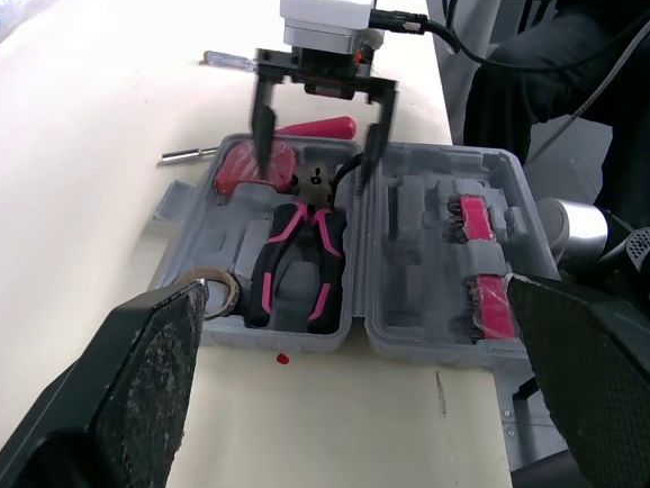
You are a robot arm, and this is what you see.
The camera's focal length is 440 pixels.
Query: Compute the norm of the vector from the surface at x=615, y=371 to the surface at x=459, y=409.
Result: 17.8 centimetres.
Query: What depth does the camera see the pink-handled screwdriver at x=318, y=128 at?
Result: 40.2 centimetres.
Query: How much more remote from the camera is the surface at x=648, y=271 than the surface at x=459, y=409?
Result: 8.9 centimetres.
